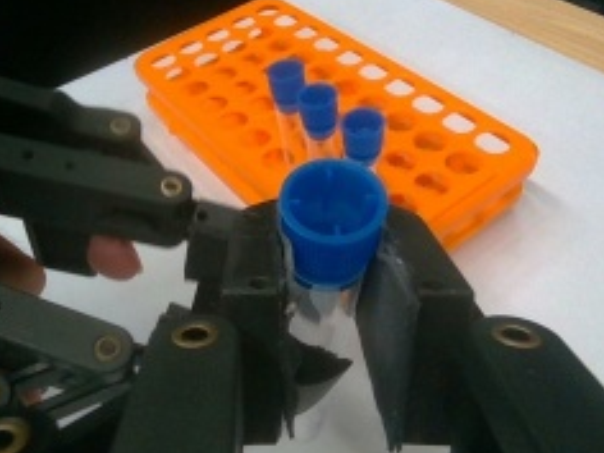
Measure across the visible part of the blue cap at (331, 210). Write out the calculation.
Physical size ≈ 2.0 cm
Edge pixels: (313, 284), (343, 162)
Size in the image = sqrt((343 - 313)^2 + (284 - 162)^2) = 126 px
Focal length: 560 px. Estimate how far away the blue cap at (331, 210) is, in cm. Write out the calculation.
Distance = focal length * physical size / size in the image = 560 * 2.0 / 126 = 8.9 cm
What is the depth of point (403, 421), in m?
0.080
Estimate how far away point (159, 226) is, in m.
0.137
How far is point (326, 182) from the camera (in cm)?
9.0
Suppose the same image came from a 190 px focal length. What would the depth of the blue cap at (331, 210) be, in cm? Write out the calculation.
Distance = focal length * physical size / size in the image = 190 * 2.0 / 126 = 3.0 cm
